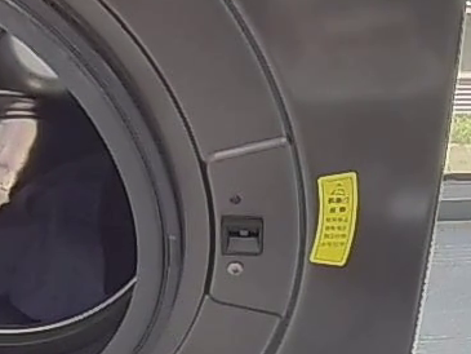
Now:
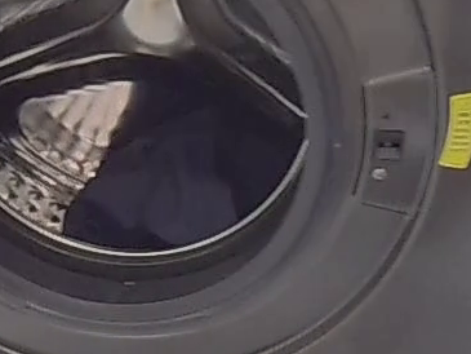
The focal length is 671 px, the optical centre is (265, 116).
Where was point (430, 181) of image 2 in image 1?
[302, 279]
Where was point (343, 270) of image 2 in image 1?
out of view
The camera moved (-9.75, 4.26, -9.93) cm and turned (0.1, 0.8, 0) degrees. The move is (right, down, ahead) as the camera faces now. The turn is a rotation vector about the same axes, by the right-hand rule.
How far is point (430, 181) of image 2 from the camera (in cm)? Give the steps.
Same point in image 1: (302, 279)
Lens distortion: small
Without the rotation = (302, 279) rotated by (-0.1, -0.8, 0) degrees = (293, 280)
Disparity in x = 293 - 430 = -137 px
Pixels from centre = 293 - 265 = 28 px
Depth = (focal length · move right - pixels from centre · move ahead) / disparity = (671 · (-9.75) - 28 · (-9.93)) / (-137) = (-6542.25 - (-278.04)) / (-137) = -6264.21 / (-137) = 45.7 cm
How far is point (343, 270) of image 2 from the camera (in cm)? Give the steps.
Same point in image 1: out of view, so can't triangulate
Depth ≈ 48.4 cm
